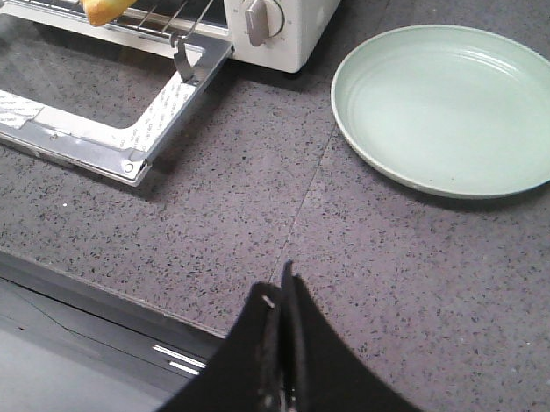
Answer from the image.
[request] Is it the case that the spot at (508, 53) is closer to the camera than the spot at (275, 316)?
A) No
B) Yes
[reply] A
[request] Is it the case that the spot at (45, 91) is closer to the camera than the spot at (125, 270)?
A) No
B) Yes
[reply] A
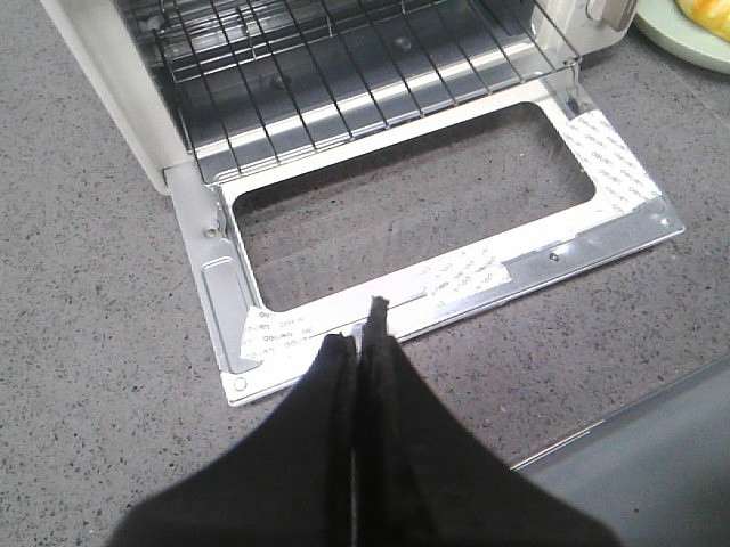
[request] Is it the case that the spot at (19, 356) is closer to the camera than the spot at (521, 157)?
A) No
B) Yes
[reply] B
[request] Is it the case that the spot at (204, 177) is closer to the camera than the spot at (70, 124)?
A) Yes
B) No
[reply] A
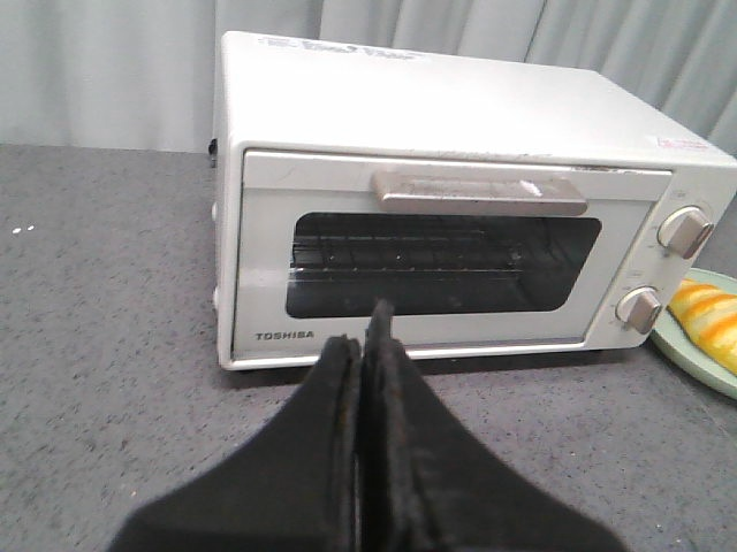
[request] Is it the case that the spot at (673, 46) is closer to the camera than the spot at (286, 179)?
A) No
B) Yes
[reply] A
